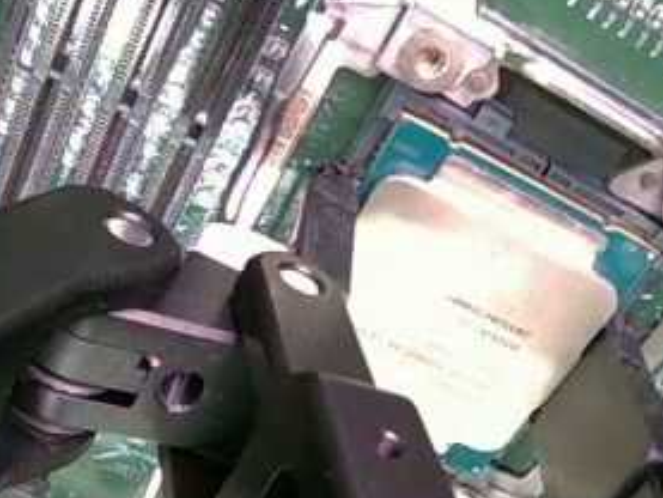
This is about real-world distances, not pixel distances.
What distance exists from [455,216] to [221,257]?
3.6cm

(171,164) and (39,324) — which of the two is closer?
(39,324)

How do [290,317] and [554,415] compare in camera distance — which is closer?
[290,317]

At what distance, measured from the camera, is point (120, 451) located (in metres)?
0.177

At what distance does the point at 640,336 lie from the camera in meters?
0.154

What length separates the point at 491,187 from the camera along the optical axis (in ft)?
0.448

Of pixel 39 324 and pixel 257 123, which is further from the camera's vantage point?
pixel 257 123

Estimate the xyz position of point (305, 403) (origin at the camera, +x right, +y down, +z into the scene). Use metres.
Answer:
(-0.002, 0.014, 0.087)

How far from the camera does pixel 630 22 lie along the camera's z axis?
5.14 inches

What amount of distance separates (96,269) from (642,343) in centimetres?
9.5

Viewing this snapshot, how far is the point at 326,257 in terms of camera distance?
122mm

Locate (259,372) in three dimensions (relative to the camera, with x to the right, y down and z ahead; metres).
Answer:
(-0.007, 0.013, 0.099)

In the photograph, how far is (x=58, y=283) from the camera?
0.093 meters

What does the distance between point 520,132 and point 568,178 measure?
0.010 meters

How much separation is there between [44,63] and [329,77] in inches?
1.56

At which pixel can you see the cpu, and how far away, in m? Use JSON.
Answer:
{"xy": [465, 317], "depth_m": 0.146}

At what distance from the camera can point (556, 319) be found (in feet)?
0.476

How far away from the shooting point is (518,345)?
0.148 metres
